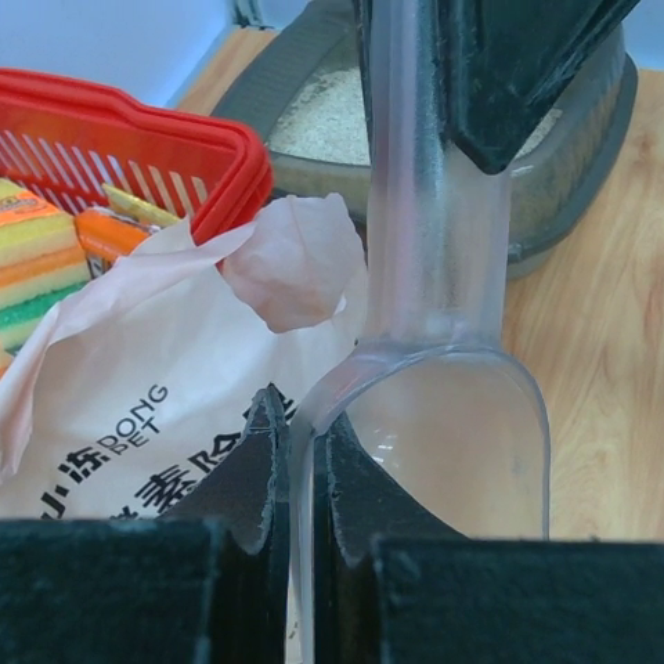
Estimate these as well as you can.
Straight-line range from the fingertips to the bag at (129, 401): 0.09m.
